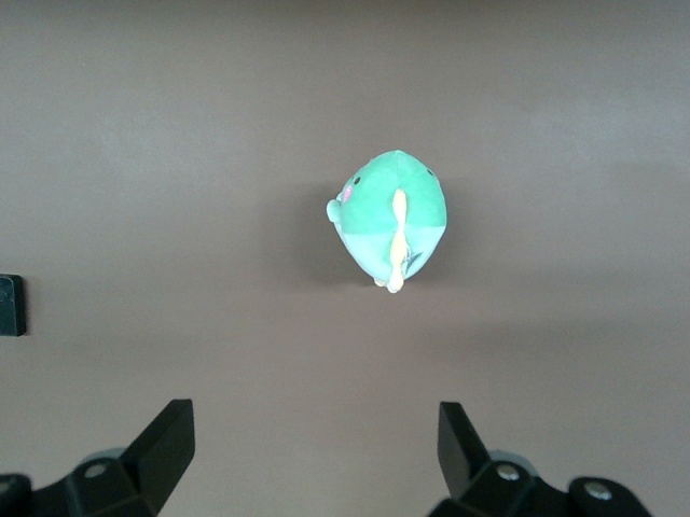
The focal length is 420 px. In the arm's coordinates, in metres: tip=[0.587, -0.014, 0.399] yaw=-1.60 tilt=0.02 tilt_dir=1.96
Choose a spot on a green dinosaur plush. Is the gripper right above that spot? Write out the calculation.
Green dinosaur plush: pixel (389, 218)
Spot straight below the gripper: (342, 267)
Error right in the image: about 0.048 m
Error up in the image: about 0.069 m
Image right, in the arm's axes = (cos(yaw), sin(yaw)) = (cos(-1.60), sin(-1.60)) = (-0.029, -1.000)
Image up, in the arm's axes = (-sin(yaw), cos(yaw)) = (1.000, -0.029)
Move = error right * image right + error up * image up = 0.048 * (-0.029, -1.000) + 0.069 * (1.000, -0.029) = (0.068, -0.050) m
New position = tip + move = (0.587, -0.014) + (0.068, -0.050) = (0.655, -0.064) m
Length of the move = sqrt(0.068^2 + (-0.050)^2) = 0.084 m
Lined up (within 0.02 m)? 0.084 >= 0.02, so no
